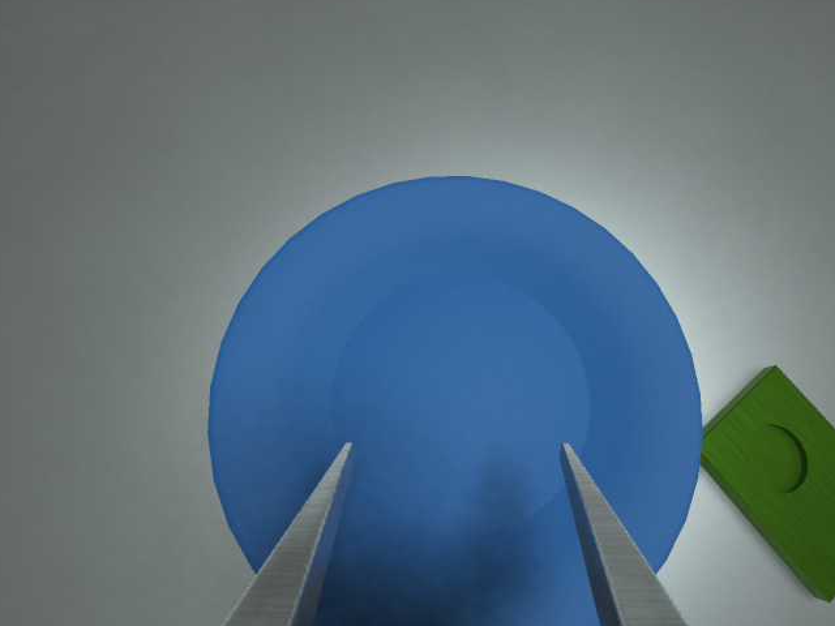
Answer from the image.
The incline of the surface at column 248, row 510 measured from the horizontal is 23°.
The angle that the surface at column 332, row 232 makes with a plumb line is 66°.
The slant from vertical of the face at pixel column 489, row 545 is 71°.
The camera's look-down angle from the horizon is 72°.
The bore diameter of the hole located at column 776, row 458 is 1.3in.
